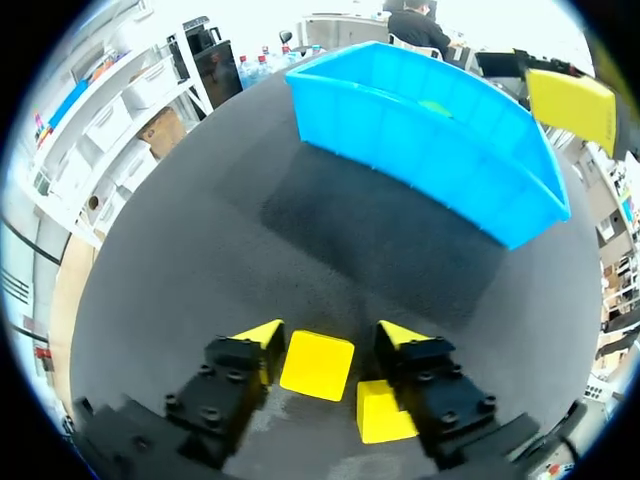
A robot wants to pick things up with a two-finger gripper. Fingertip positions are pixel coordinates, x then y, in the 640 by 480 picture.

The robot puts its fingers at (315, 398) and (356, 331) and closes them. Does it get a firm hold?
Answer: Yes

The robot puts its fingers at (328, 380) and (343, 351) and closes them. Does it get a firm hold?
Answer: No

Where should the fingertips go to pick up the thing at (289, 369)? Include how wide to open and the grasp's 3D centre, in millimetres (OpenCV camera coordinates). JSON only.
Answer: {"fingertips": [[283, 348], [355, 368]], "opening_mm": 43, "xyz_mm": [-6, 65, 106]}

